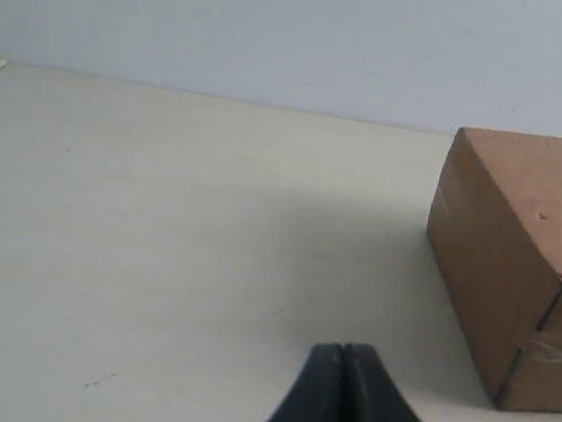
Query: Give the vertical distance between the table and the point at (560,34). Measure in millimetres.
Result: It's 137 mm up.
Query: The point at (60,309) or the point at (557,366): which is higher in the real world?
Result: The point at (557,366) is higher.
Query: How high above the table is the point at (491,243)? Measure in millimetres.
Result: Its height is 74 mm.
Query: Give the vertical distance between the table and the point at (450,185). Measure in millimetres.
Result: It's 63 mm up.
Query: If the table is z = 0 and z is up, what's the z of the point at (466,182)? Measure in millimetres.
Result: It's 81 mm up.
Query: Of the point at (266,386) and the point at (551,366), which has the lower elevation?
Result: It's the point at (266,386).
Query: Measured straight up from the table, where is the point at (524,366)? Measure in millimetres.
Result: It's 44 mm up.
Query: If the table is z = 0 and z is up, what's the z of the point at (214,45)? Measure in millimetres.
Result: Its height is 61 mm.
